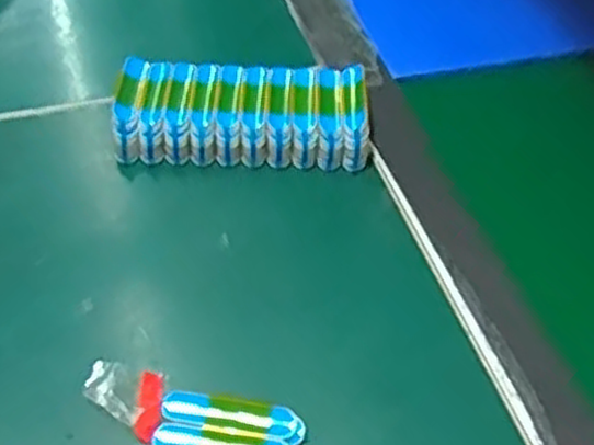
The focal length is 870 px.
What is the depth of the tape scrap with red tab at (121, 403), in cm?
41.5
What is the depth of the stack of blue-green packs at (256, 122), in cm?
54.1
